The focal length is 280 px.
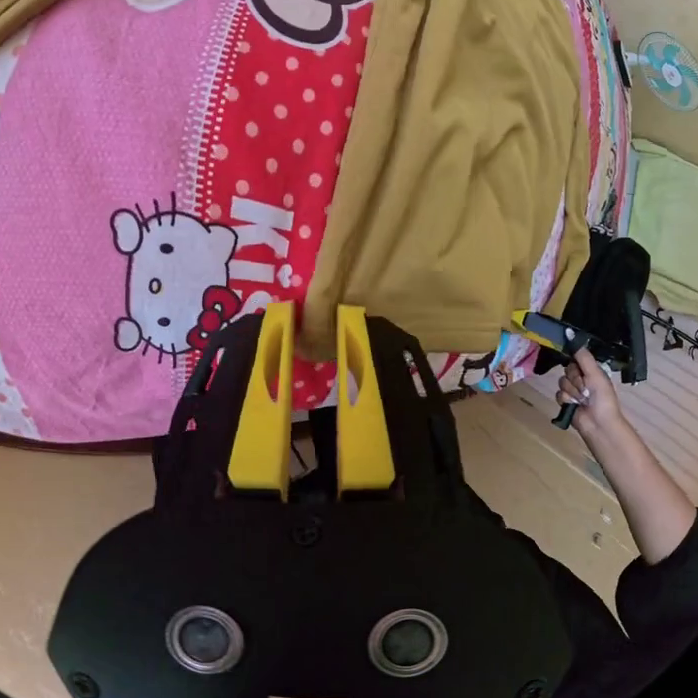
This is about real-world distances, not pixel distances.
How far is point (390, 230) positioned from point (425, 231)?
0.03m

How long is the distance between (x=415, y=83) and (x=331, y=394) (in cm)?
22.4

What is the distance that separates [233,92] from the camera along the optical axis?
9.0cm

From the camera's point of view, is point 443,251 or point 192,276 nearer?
point 192,276

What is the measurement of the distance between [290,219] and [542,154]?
0.31m

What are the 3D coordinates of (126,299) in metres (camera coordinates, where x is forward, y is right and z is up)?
(0.108, -0.108, 0.021)

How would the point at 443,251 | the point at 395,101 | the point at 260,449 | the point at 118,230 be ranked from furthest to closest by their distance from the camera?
1. the point at 443,251
2. the point at 395,101
3. the point at 118,230
4. the point at 260,449

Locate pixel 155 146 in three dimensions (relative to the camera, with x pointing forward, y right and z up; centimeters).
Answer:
(8.4, -8.5, 8.8)

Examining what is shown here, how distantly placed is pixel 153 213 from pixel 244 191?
4.6 cm

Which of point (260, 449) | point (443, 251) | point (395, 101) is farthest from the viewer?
point (443, 251)

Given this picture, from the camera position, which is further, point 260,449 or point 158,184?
point 158,184

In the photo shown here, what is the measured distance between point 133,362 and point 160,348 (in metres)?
0.02

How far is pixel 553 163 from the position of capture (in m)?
0.24

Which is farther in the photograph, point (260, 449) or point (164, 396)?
point (164, 396)

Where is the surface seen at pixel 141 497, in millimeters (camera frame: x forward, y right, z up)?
(609, -570, -449)

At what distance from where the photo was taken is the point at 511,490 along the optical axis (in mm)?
1190

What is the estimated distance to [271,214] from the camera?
0.429 ft

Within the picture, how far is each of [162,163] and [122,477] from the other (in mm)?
922

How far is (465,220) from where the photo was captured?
20.0 cm

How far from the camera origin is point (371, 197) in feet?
0.48

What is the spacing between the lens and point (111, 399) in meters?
0.13

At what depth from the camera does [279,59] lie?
90 mm

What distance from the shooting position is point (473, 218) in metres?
0.21
